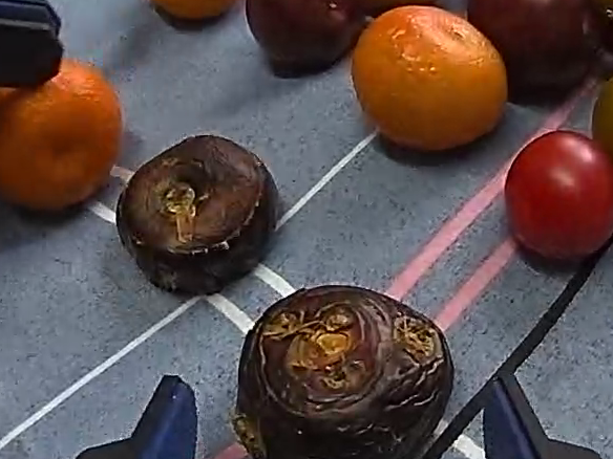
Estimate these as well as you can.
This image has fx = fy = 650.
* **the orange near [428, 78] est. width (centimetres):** 4.1
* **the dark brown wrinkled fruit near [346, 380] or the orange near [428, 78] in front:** dark brown wrinkled fruit
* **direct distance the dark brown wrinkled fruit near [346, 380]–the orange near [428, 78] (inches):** 3.2
